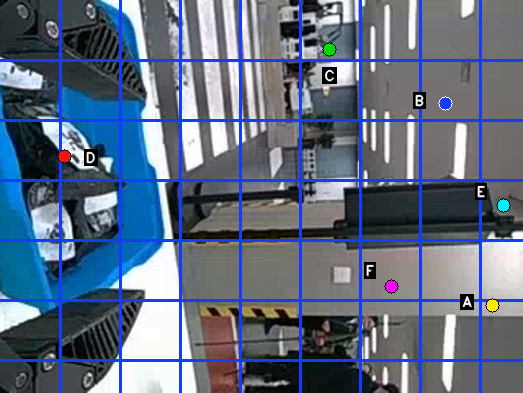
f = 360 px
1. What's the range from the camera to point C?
38.0 feet
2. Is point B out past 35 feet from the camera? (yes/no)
no
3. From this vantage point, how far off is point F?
8.6 feet
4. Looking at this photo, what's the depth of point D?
1.1 feet
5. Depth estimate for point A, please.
8.3 feet
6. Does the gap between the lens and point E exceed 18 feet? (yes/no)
no
